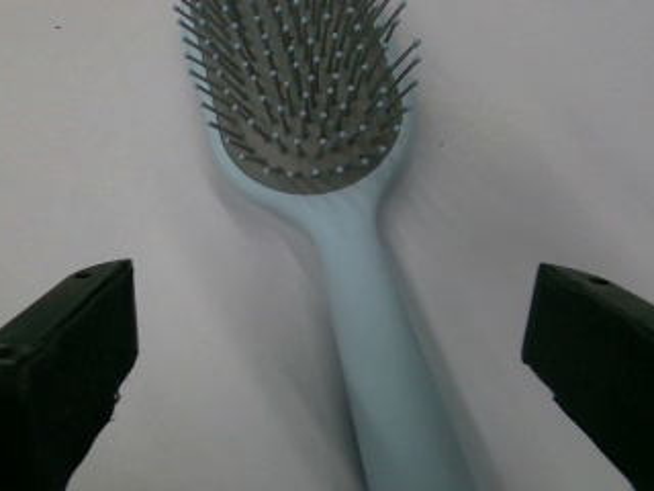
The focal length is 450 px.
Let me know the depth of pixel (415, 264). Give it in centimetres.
Estimated at 15.8 cm.
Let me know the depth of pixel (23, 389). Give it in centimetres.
Estimated at 5.3 cm.
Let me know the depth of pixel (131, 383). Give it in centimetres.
Estimated at 14.8 cm.
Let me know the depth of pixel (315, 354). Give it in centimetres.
Estimated at 15.1 cm.
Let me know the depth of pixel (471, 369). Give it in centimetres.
Estimated at 15.0 cm.
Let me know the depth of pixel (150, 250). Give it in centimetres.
Estimated at 15.9 cm.
